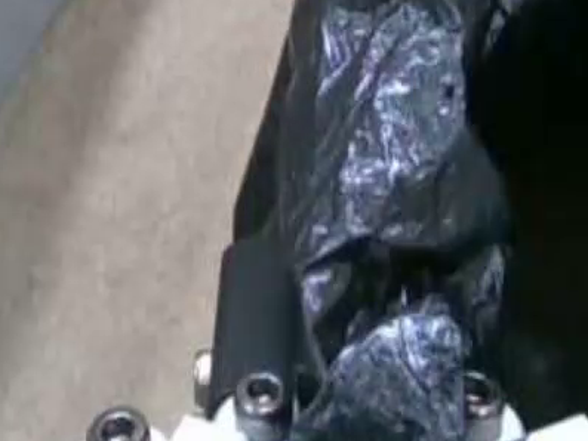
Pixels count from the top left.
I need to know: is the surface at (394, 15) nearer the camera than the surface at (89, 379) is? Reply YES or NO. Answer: YES
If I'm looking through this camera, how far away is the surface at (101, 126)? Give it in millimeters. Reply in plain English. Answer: The surface at (101, 126) has a depth from the camera of 552 millimetres.
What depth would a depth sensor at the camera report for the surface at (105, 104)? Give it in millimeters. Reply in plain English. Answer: The camera sees the surface at (105, 104) at a depth of 559 millimetres.
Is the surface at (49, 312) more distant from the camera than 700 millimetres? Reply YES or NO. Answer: NO
